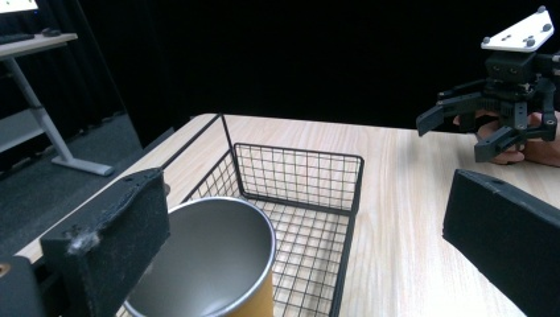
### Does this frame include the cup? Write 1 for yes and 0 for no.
1

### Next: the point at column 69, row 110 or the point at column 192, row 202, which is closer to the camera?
the point at column 192, row 202

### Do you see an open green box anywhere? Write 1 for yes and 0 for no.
0

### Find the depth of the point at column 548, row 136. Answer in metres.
0.274 m

